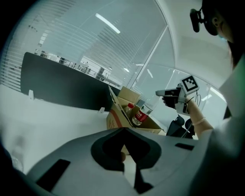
I want to know how far the box near (115,119) is from the camera.
(a) 23.9 in
(b) 11.0 in
(c) 51.8 in
(d) 112.2 in
Answer:
(b) 11.0 in
I want to know how far the held bottle near (141,115) is from the camera.
(a) 46.0 in
(b) 22.2 in
(c) 10.7 in
Answer:
(c) 10.7 in
I want to know how far the spot at pixel (98,78) is from the camera.
(a) 27.0 in
(b) 16.3 in
Answer:
(b) 16.3 in
I want to know how far the spot at pixel (101,82) is from the camera.
(a) 23.6 in
(b) 14.8 in
Answer:
(b) 14.8 in
